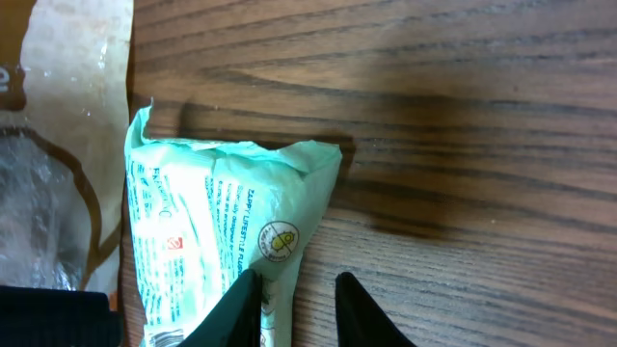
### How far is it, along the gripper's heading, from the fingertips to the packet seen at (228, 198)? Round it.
0.01 m

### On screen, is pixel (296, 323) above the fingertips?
no

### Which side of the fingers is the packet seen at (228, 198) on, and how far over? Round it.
0.02 m to the left

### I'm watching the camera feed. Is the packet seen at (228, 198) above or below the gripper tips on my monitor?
above

